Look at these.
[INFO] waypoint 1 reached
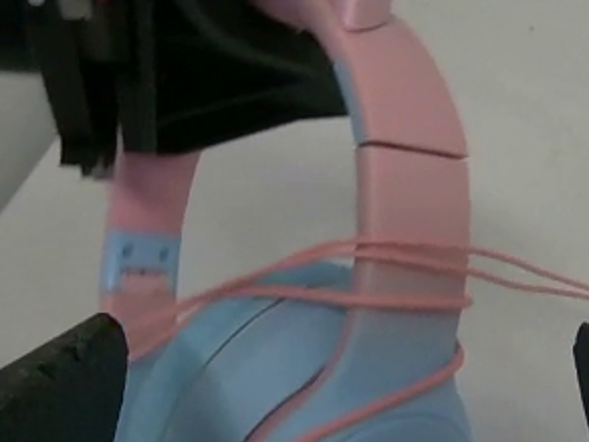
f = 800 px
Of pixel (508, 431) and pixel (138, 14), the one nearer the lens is pixel (138, 14).
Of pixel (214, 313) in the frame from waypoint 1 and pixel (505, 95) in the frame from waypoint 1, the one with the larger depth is pixel (505, 95) in the frame from waypoint 1.
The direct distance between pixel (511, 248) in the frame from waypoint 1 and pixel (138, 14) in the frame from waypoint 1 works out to 349 millimetres.
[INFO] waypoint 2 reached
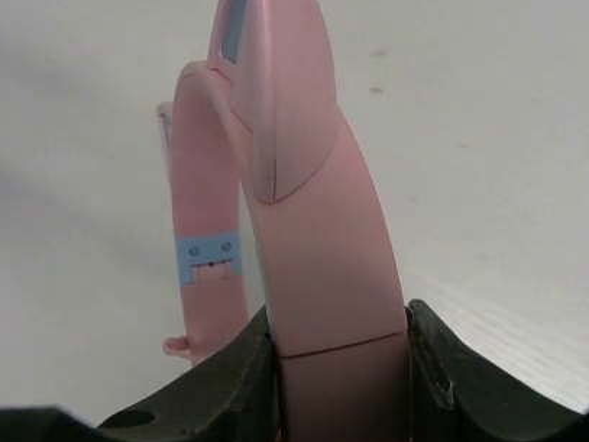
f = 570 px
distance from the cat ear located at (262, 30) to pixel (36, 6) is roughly 385 millimetres
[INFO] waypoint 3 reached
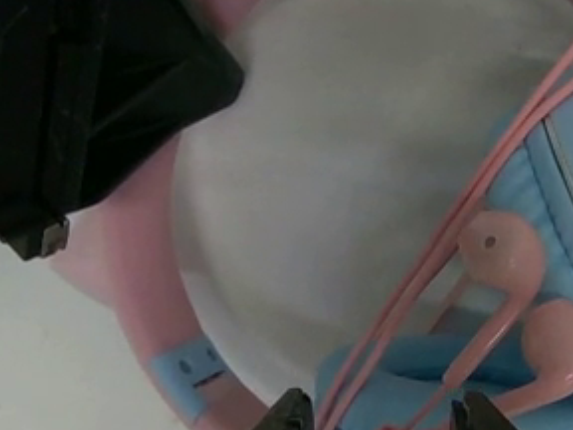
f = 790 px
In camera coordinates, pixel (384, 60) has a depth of 230 millimetres.
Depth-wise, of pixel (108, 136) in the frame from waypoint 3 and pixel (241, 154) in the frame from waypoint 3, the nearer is pixel (108, 136) in the frame from waypoint 3.
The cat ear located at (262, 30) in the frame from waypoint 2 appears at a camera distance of 109 millimetres.
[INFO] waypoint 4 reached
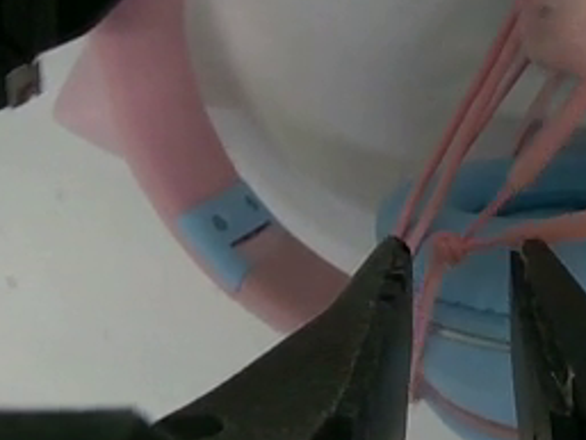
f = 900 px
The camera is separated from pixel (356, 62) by 236 millimetres.
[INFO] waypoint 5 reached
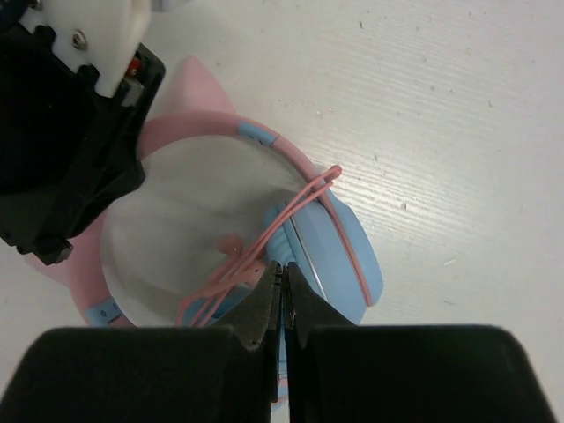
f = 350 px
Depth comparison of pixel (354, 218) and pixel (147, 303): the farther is pixel (147, 303).
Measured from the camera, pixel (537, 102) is 245 millimetres away.
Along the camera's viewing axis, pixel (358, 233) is 201 millimetres out.
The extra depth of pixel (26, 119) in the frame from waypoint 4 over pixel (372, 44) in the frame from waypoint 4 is 65 millimetres.
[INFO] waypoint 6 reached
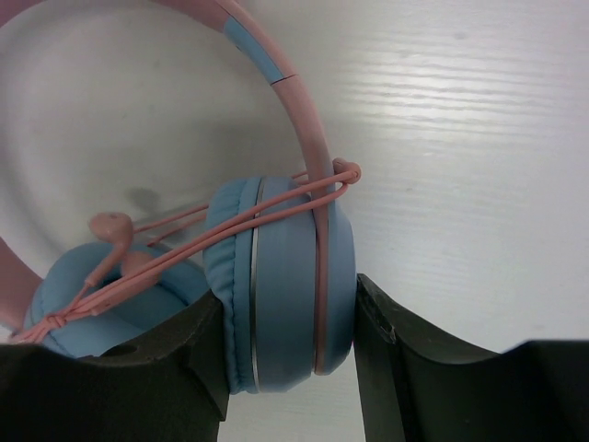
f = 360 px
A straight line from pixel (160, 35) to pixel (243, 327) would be 133 millimetres long.
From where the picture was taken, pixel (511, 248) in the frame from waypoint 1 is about 487 millimetres away.
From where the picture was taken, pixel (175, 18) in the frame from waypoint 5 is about 231 millimetres away.
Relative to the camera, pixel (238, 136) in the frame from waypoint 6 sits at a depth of 174 millimetres.
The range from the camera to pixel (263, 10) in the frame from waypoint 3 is 243 millimetres.
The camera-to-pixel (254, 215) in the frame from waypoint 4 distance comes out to 248 millimetres.
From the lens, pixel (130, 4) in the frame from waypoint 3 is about 185 millimetres away.
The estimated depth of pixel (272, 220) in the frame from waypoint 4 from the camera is 249 millimetres.
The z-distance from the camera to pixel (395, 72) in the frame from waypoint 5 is 240 millimetres.
